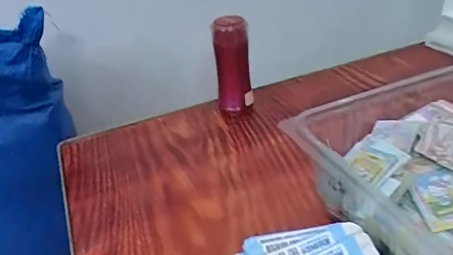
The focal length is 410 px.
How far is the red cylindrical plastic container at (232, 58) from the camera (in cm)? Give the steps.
Edge pixels: (227, 15), (236, 113)
Physical size ≈ 18.8 cm
Apparent size = √((236 − 227)² + (113 − 15)²) = 98 px
Distance from the camera = focal length × physical size / apparent size = 410 × 18.8 / 98 = 78.7 cm
